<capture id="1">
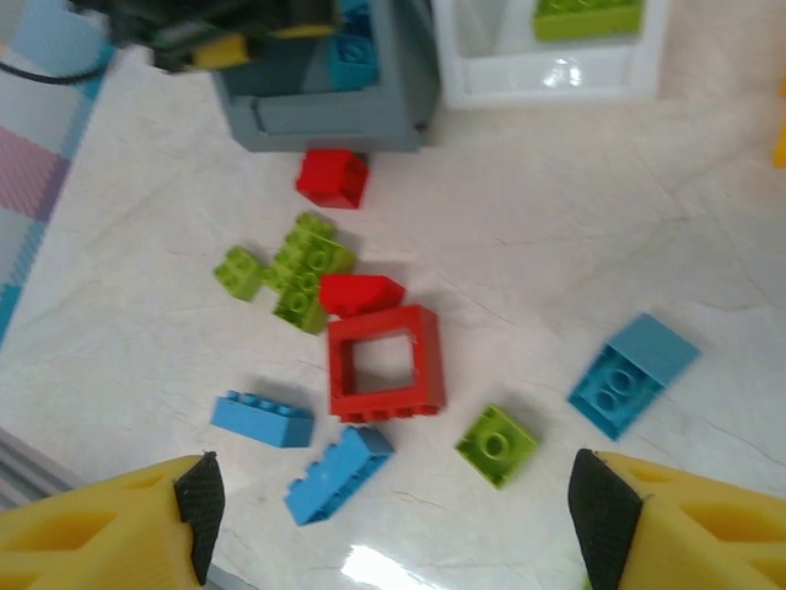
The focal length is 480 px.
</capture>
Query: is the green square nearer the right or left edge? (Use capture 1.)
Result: Left.
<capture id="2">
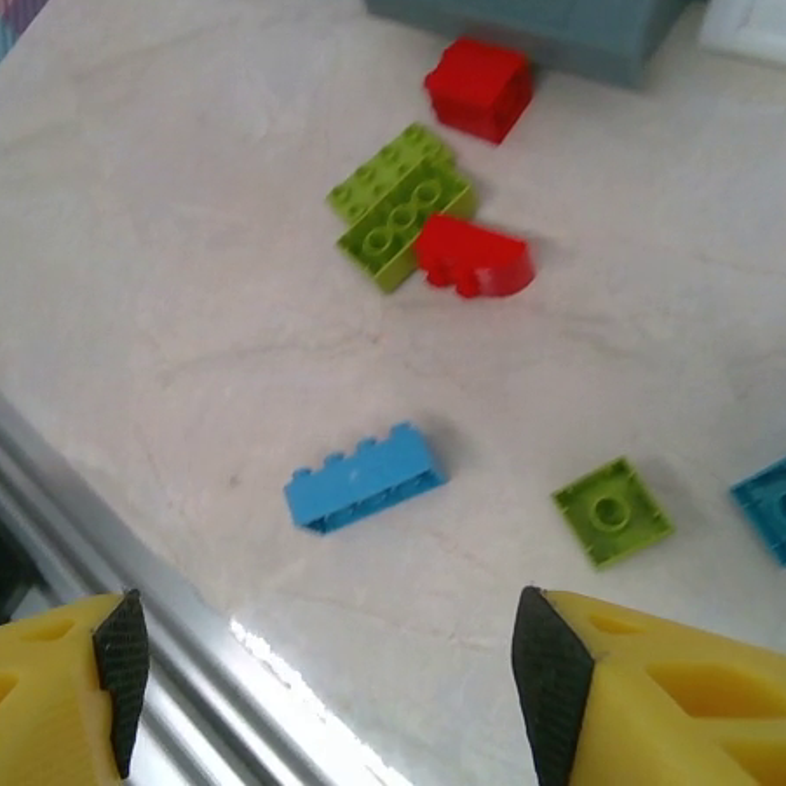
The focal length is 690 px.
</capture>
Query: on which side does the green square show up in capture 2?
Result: Right.
